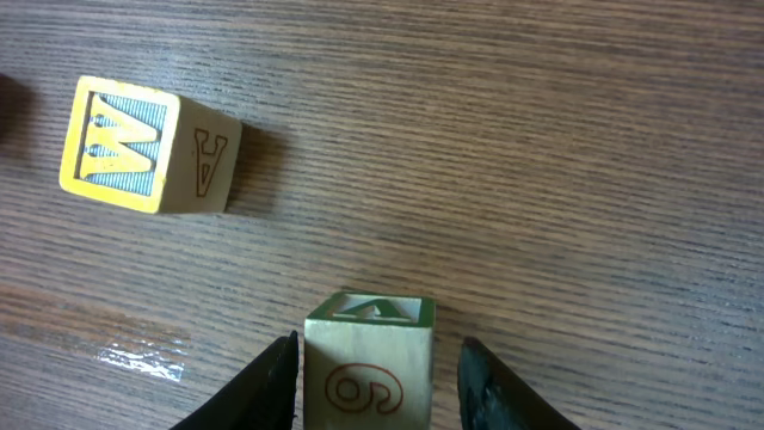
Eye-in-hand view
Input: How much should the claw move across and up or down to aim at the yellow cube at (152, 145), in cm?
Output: Translate 5.5 centimetres to the left and 4.7 centimetres up.
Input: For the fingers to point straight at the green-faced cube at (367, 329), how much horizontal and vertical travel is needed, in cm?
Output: Slide 0.2 centimetres to the left and 1.3 centimetres up.
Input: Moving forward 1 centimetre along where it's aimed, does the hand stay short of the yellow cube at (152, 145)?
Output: Yes
